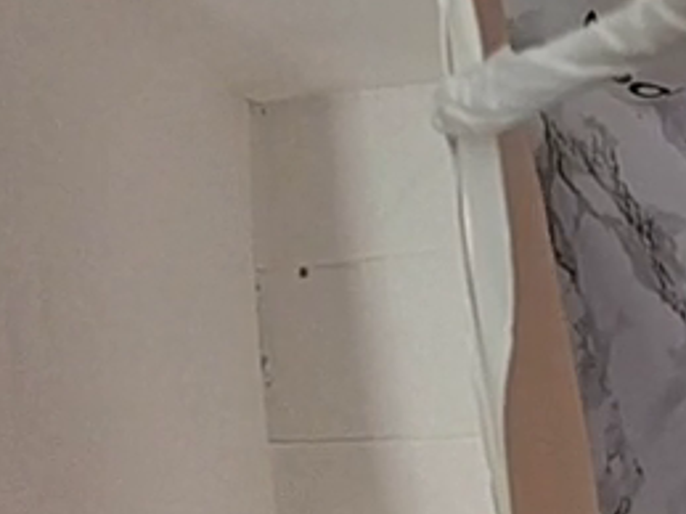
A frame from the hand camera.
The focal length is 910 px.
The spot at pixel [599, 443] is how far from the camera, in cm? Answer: 39.5 centimeters
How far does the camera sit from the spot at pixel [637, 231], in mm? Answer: 417 millimeters
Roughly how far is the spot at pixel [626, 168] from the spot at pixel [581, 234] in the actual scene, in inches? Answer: 1.7 inches
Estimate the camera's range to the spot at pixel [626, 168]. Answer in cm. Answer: 42.2 centimeters
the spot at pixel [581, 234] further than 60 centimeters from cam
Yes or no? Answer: no
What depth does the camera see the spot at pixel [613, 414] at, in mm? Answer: 399 millimeters
